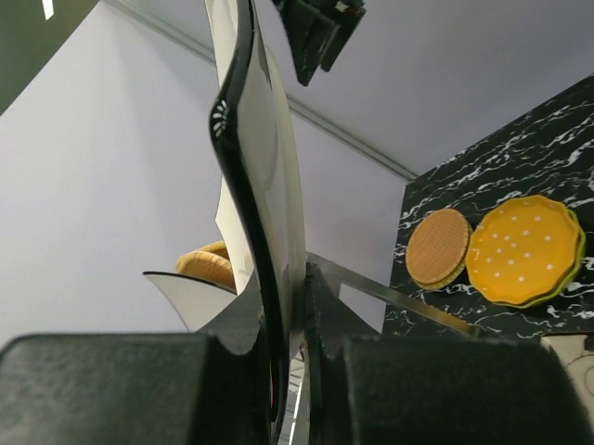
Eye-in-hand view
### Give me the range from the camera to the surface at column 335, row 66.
85.5 cm.

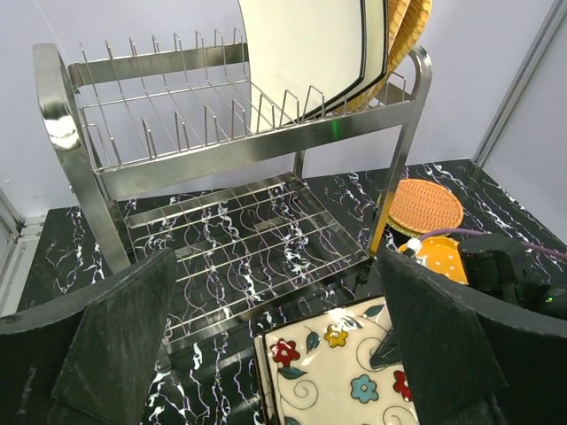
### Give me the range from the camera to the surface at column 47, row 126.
25.6 cm.

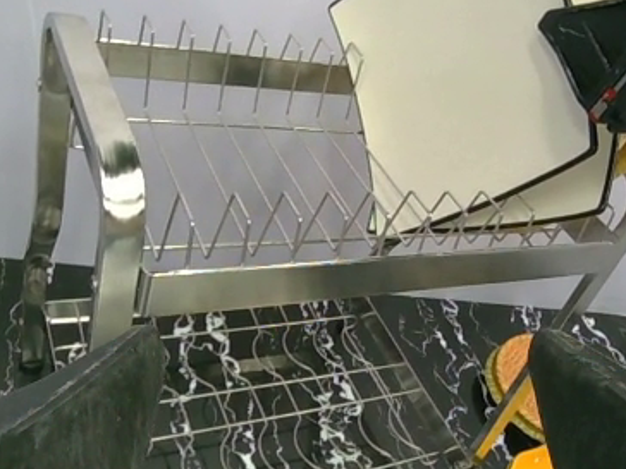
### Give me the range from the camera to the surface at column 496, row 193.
44.6 cm.

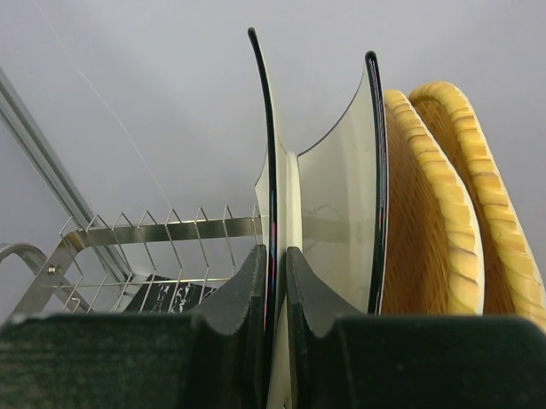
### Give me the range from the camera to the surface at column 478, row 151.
15.0 cm.

